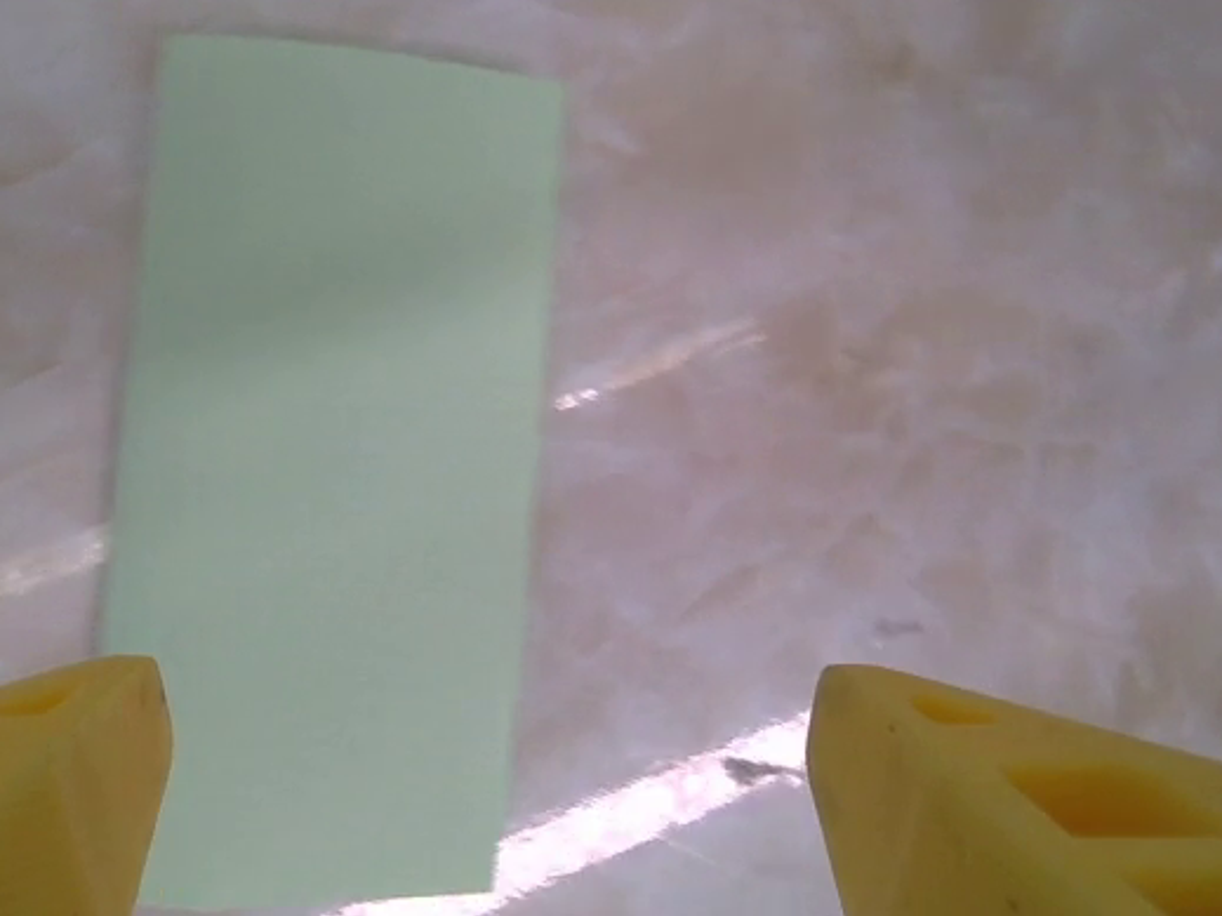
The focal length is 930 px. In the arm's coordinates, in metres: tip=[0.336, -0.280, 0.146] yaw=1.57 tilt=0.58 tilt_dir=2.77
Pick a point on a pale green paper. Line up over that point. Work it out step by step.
Pale green paper: at (335, 394)
Where the gripper would land: (364, 552)
Error right in the image ~ -0.007 m
Error up in the image ~ 0.038 m
Image right, in the arm's axes = (cos(yaw), sin(yaw)) = (cos(1.57), sin(1.57)) = (0.001, 1.000)
Image up, in the arm's axes = (-sin(yaw), cos(yaw)) = (-1.000, 0.001)
Move = error right * image right + error up * image up = -0.007 * (0.001, 1.000) + 0.038 * (-1.000, 0.001) = (-0.038, -0.007) m
New position = tip + move = (0.336, -0.280) + (-0.038, -0.007) = (0.298, -0.287) m
Length of the move = sqrt((-0.038)**2 + (-0.007)**2) = 0.039 m
Lined up before the move (within 0.02 m)? 0.039 >= 0.02, so no
